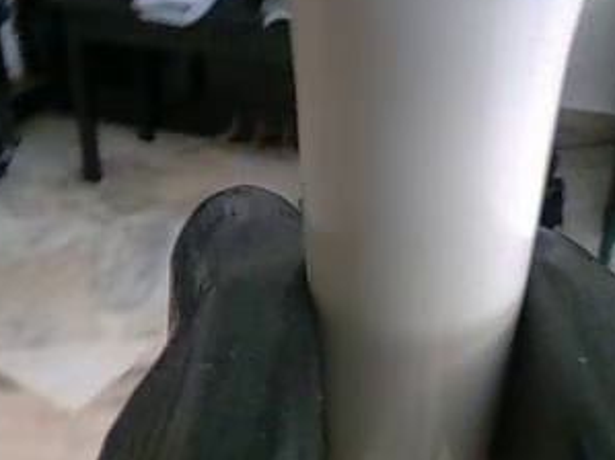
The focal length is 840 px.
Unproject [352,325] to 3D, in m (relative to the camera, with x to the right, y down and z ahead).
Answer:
(0.004, 0.008, 0.074)

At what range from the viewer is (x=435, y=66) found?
59mm

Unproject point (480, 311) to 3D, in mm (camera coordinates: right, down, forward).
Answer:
(15, 7, 72)

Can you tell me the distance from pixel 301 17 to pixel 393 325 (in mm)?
27

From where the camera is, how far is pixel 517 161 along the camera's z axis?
6.5cm

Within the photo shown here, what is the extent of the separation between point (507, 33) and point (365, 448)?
44 millimetres

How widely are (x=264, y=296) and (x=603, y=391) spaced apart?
30 mm

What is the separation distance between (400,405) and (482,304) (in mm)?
13

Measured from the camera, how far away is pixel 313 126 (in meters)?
0.07

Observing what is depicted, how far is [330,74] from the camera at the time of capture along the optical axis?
62 millimetres

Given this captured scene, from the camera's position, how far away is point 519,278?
0.07 meters

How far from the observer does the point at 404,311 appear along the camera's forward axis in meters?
0.07

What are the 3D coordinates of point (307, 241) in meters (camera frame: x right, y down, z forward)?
(0.000, 0.001, 0.075)

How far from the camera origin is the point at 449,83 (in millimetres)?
60

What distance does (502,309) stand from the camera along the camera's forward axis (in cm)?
7.4

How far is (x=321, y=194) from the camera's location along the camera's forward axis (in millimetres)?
69

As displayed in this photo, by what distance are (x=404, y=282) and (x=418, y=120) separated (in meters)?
0.01
